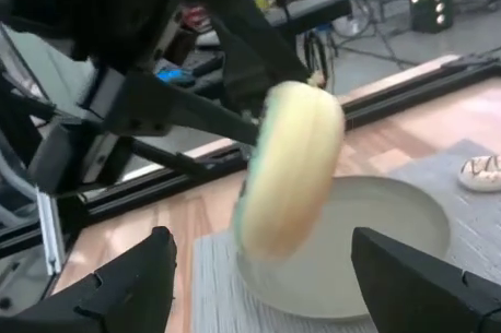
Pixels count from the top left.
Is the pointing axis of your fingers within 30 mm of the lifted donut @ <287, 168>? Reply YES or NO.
YES
